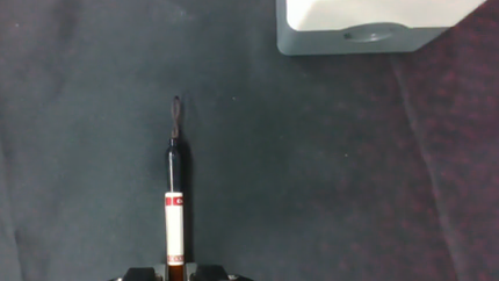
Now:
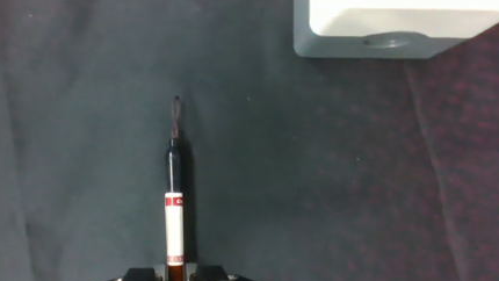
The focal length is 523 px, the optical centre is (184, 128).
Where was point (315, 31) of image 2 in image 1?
[292, 27]
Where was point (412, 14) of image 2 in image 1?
[385, 3]
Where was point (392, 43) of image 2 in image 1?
[374, 36]
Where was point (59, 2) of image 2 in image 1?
[45, 12]
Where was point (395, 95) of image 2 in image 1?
[382, 90]
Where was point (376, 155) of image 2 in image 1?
[365, 151]
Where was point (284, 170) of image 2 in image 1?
[273, 169]
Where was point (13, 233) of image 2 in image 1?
[3, 241]
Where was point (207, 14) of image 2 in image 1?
[190, 17]
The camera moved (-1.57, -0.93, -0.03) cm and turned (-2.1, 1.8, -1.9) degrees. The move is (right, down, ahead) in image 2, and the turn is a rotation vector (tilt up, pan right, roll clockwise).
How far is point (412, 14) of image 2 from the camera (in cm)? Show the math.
Same point in image 1: (385, 3)
Lens distortion: small
Without the rotation = (385, 3) rotated by (2.1, -1.8, 1.9) degrees = (372, -9)
Parallax in x = 372 - 412 = -40 px
Pixels from centre = 372 - 184 = 188 px
Depth = (focal length * move right - pixels from centre * move ahead) / parallax = (523 * (-1.57) - 188 * (-0.03)) / (-40) = (-821.11 - (-5.64)) / (-40) = -815.47 / (-40) = 20.4 cm
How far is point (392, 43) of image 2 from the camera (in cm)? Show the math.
Same point in image 1: (374, 36)
Lens distortion: small
Without the rotation = (374, 36) rotated by (2.1, -1.8, 1.9) degrees = (360, 23)
Parallax in x = 360 - 392 = -32 px
Pixels from centre = 360 - 184 = 176 px
Depth = (focal length * move right - pixels from centre * move ahead) / parallax = (523 * (-1.57) - 176 * (-0.03)) / (-32) = (-821.11 - (-5.28)) / (-32) = -815.83 / (-32) = 25.5 cm
